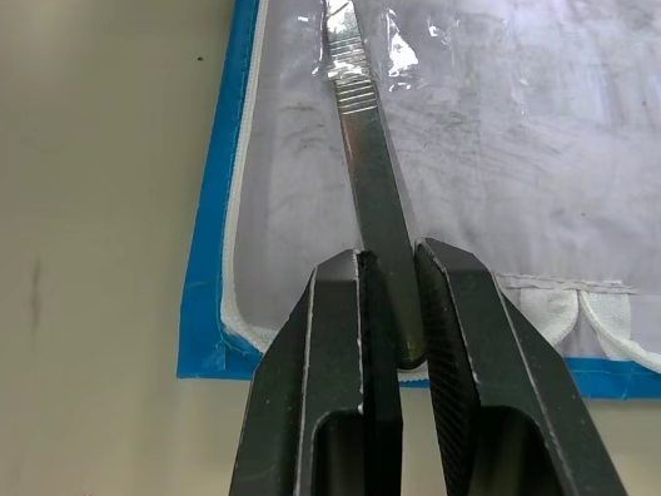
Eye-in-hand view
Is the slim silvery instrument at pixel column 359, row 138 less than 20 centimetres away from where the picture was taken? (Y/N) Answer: Y.
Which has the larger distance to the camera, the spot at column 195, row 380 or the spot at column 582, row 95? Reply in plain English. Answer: I'd go with the spot at column 582, row 95.
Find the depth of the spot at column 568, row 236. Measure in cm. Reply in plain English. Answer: Around 11.7 centimetres.
